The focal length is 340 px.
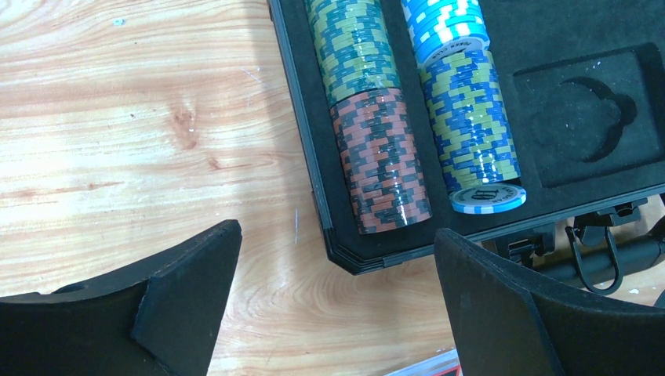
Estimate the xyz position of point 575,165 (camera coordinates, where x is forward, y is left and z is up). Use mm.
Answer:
(198, -140, 15)

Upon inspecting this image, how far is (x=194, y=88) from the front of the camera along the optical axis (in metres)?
0.220

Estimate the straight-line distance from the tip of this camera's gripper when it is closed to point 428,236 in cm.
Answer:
5.5

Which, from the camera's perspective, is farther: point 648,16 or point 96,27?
point 96,27

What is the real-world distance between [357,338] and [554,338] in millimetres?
170

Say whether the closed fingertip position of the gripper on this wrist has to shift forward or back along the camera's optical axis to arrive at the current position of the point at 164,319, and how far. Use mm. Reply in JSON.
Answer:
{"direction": "back", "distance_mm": 63}

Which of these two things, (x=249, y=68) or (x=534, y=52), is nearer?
(x=534, y=52)

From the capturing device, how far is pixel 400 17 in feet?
0.592

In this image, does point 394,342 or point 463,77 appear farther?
point 394,342

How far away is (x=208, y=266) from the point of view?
0.114 m

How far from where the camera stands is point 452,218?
17.7 centimetres

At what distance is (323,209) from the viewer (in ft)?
0.562

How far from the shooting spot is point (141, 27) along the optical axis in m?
0.219

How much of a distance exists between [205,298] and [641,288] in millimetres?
293

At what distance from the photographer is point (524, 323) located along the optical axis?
0.076 m

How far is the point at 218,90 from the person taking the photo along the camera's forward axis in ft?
0.725

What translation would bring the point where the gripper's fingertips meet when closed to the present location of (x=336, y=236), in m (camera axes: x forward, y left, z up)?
(0.023, 0.001, -0.005)

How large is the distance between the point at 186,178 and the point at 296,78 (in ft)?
0.328

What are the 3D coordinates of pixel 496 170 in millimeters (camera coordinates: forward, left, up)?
(165, -78, 10)

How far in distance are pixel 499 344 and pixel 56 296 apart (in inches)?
3.99

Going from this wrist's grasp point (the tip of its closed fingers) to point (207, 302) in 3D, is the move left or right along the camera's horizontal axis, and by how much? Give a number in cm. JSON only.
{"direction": "left", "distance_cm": 4.4}

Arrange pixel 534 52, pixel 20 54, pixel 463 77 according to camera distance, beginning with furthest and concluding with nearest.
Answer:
pixel 20 54, pixel 534 52, pixel 463 77

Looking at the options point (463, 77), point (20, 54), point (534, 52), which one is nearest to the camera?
point (463, 77)

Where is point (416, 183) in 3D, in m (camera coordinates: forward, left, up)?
(0.164, -0.038, 0.004)

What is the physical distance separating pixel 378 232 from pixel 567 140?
5.36 inches

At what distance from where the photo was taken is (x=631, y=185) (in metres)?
0.187

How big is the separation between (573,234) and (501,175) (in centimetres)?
8.7
